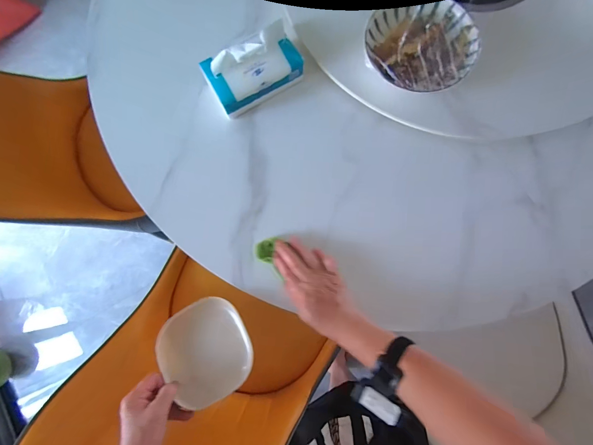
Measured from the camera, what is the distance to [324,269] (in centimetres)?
45.8

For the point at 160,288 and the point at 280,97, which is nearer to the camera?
the point at 280,97

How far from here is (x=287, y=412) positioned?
67.2 cm

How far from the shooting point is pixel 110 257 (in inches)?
50.94

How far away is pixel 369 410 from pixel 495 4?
73.8 centimetres

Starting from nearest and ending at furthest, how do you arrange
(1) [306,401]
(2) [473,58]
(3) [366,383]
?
(3) [366,383] → (2) [473,58] → (1) [306,401]

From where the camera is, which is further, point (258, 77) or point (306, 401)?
point (306, 401)

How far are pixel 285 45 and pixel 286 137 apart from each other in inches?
5.76

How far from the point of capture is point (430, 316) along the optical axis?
47.7cm

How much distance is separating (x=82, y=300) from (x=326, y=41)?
1447mm

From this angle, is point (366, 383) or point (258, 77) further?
point (258, 77)

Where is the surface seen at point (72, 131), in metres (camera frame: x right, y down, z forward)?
(-0.677, -0.274, 0.877)

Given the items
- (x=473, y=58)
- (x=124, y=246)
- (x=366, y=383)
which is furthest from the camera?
(x=124, y=246)

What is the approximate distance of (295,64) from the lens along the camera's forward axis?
0.498 metres

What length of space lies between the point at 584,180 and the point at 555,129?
3.85 inches

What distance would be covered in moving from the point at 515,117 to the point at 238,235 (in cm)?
53.1

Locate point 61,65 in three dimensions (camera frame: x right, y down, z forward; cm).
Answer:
(-106.6, -71.4, 131.5)

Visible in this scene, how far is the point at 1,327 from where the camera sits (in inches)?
51.25

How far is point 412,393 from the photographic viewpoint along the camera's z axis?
0.342 m

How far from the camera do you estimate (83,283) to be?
1.325 meters

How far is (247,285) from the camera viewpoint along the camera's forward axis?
0.487 metres

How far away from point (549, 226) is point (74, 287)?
5.628ft

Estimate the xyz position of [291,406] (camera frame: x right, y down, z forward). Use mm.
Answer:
(-11, 439, 694)
